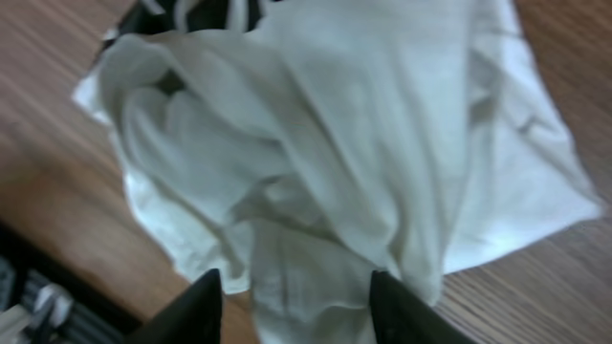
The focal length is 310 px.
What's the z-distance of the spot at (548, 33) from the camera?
~0.148 meters
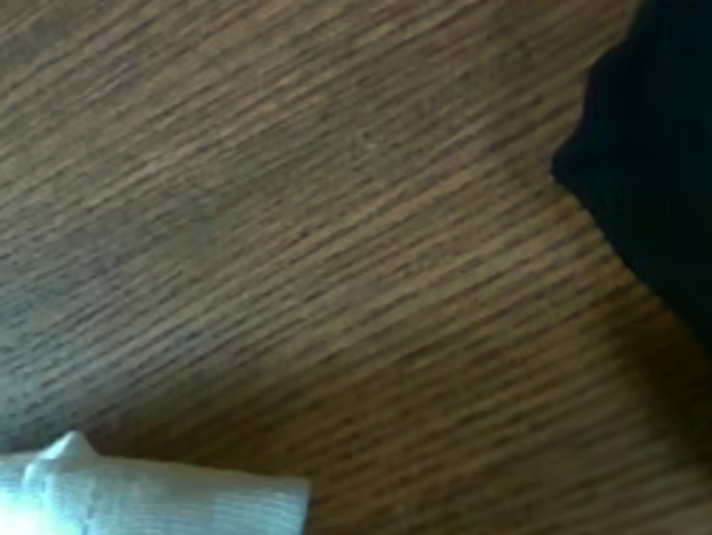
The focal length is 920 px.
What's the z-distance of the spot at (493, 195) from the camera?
~0.133 meters
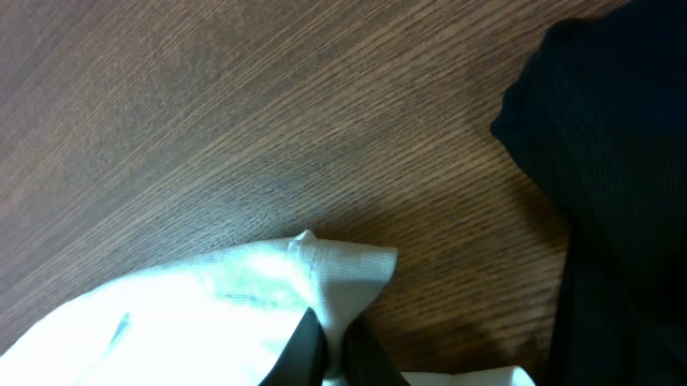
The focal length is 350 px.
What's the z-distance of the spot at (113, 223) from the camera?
~0.208 meters
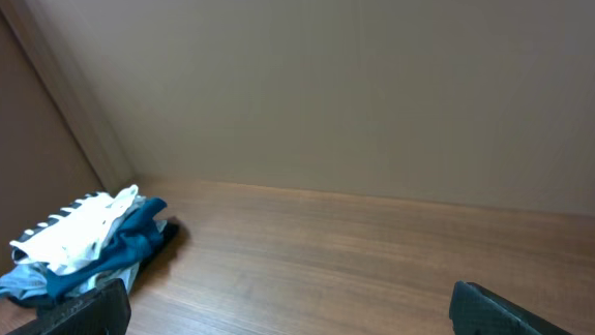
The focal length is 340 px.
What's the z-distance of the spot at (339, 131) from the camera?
~0.702 meters
